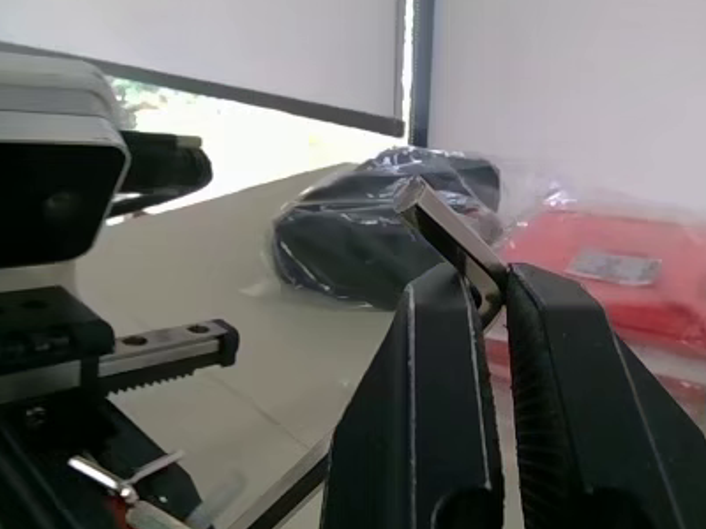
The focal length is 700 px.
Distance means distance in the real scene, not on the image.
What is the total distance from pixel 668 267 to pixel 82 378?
0.437 meters

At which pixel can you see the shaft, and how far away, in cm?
(270, 499), 11.2 cm

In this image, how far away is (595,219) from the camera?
581 millimetres

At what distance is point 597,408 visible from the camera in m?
0.065

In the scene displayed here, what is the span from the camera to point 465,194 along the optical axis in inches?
25.44

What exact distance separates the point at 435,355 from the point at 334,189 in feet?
1.929

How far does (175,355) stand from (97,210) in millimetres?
48

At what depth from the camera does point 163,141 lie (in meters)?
0.186

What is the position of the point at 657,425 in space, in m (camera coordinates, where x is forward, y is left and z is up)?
(0.064, -0.029, -0.015)

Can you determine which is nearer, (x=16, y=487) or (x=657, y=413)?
(x=657, y=413)

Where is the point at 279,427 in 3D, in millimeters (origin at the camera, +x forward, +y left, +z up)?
(425, 44, -98)

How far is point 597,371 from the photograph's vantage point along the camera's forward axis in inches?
2.74

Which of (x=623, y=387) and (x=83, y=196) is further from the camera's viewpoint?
(x=83, y=196)

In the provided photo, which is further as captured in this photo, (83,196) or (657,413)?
(83,196)

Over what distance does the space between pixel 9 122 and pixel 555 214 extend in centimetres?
52.0

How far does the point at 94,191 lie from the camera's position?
6.54 inches

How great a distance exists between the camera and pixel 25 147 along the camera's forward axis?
5.81 inches

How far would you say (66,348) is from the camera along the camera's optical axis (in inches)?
6.49
